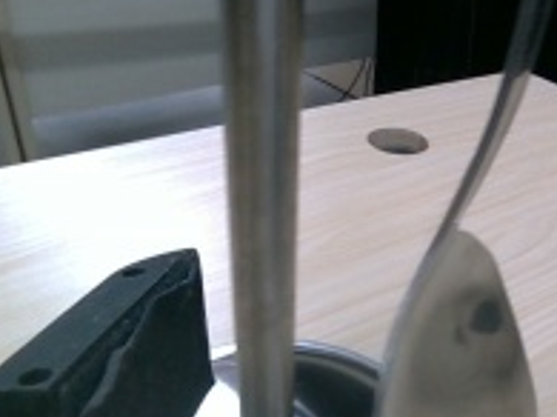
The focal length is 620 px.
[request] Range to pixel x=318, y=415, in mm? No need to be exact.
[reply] The distance between the camera and pixel x=318, y=415 comes out to 249 millimetres.
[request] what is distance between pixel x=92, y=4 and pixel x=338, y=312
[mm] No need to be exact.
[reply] The vector from pixel x=92, y=4 to pixel x=338, y=312 has a length of 1253 millimetres.
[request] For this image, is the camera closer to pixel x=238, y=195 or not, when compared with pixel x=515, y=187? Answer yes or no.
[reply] yes
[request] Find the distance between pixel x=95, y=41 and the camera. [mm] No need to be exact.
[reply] The photo places pixel x=95, y=41 at a depth of 1439 millimetres.
